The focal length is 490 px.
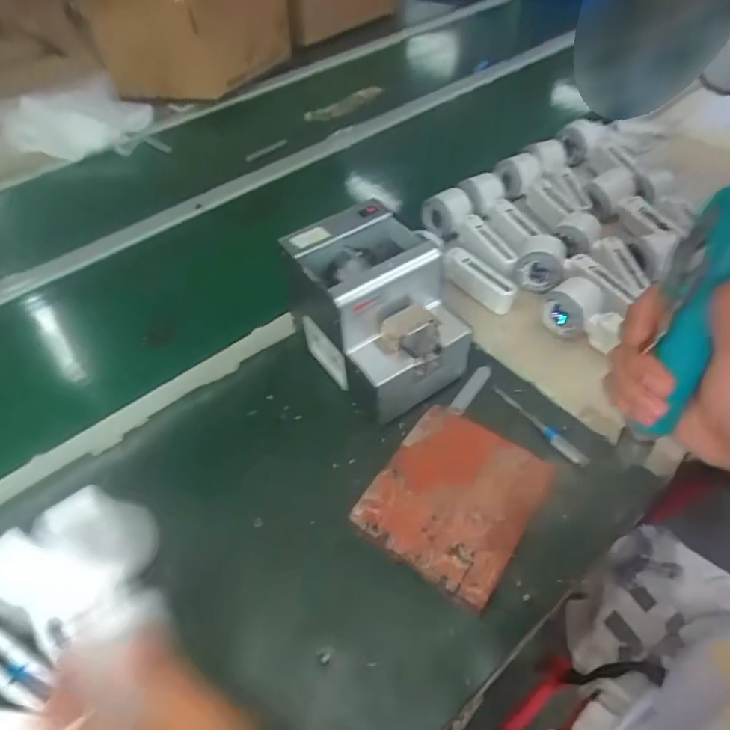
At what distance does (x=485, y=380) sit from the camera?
562mm

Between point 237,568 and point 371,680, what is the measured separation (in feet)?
0.48

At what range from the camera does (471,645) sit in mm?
391

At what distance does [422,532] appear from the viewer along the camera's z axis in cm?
41.0

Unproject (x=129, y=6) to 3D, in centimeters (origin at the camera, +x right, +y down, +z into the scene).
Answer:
(-48.8, -74.4, 100.7)

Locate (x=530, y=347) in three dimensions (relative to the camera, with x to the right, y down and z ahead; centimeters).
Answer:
(20.1, -2.1, 58.9)

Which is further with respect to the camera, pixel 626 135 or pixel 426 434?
pixel 626 135

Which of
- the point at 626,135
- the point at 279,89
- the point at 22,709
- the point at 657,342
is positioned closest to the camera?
the point at 657,342

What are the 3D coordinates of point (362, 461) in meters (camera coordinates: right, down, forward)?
(-0.003, 0.100, 0.502)

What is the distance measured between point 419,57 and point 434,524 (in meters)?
1.78

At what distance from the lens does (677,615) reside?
0.53 meters

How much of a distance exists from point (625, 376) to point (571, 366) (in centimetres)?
25.4

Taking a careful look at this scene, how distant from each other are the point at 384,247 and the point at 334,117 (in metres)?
0.74

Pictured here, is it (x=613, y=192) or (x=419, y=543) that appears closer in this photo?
(x=419, y=543)

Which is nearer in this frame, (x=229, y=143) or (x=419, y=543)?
(x=419, y=543)

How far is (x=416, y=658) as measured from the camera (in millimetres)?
389

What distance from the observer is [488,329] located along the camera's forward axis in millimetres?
604

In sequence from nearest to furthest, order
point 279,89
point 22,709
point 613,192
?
point 22,709 → point 613,192 → point 279,89

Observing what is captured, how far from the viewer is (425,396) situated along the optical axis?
533 mm

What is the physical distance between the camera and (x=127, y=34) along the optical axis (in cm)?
105.3

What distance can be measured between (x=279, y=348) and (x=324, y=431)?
0.433 feet

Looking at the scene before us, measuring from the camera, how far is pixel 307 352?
583 mm

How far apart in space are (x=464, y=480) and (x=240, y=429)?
0.805 ft
